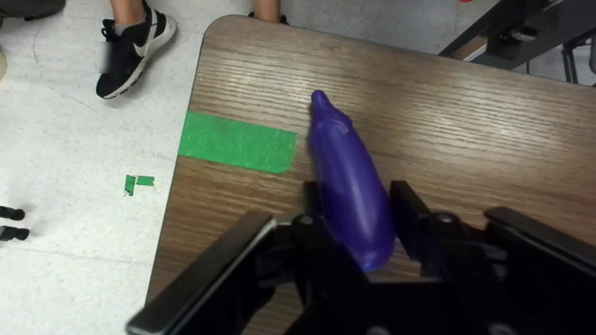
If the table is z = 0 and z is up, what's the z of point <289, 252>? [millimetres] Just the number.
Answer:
73
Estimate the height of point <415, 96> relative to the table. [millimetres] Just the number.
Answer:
0
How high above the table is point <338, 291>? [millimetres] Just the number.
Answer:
108
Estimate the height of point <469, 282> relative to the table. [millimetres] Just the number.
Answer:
109
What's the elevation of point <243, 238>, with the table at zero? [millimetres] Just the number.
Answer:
80
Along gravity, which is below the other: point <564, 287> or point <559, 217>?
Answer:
point <559, 217>
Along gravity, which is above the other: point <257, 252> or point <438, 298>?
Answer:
point <438, 298>
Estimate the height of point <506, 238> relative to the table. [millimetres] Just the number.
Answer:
77
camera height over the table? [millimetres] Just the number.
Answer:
191
